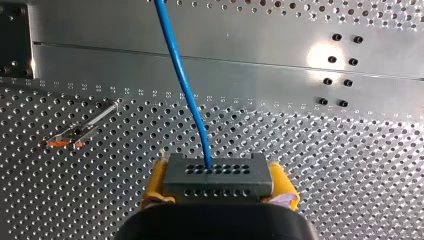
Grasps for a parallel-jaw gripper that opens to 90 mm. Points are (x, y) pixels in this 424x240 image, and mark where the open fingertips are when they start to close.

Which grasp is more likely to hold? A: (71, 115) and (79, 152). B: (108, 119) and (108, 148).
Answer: A

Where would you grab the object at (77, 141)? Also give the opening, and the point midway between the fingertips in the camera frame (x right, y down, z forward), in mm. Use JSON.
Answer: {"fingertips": [[74, 118], [77, 148]], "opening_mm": 35, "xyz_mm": [-150, 6, 329]}

